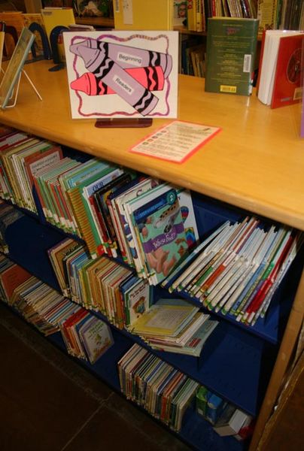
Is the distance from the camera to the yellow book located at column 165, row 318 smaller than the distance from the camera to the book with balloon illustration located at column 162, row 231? no
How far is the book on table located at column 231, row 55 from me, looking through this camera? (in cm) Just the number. 112.5
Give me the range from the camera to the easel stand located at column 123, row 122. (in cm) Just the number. 108.9
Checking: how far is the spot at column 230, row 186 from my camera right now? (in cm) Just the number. 86.1
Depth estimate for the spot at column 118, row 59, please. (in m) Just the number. 1.041
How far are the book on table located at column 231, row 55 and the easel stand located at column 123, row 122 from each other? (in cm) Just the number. 30.7
